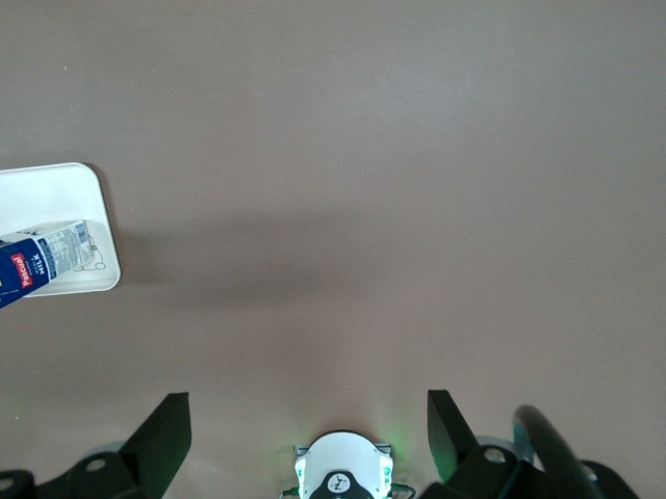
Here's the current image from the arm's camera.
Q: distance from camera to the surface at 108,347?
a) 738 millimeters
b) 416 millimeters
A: a)
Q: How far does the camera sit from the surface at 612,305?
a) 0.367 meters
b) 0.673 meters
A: b)
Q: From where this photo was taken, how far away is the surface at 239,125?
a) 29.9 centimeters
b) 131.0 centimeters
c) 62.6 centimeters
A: c)
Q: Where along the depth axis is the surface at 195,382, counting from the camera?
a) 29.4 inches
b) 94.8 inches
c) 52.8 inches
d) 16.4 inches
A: a)
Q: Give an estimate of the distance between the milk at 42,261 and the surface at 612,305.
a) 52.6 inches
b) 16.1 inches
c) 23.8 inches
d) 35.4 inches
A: d)
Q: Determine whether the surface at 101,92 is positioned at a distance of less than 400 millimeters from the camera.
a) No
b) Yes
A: a)
